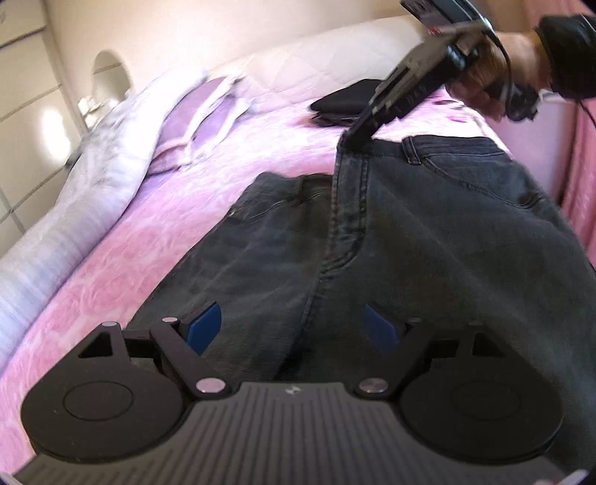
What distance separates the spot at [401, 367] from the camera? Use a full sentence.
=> Looking through the camera, the spot at [401, 367] is about 65 millimeters away.
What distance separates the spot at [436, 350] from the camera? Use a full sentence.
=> Looking through the camera, the spot at [436, 350] is about 80 millimeters away.
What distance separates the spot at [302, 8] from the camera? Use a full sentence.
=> Looking through the camera, the spot at [302, 8] is about 775 millimeters away.
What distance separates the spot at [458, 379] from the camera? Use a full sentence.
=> Looking through the camera, the spot at [458, 379] is about 53 millimeters away.
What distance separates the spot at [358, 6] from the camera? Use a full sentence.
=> Looking through the camera, the spot at [358, 6] is about 725 millimeters away.
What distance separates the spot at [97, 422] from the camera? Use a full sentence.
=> Looking through the camera, the spot at [97, 422] is about 36 millimeters away.
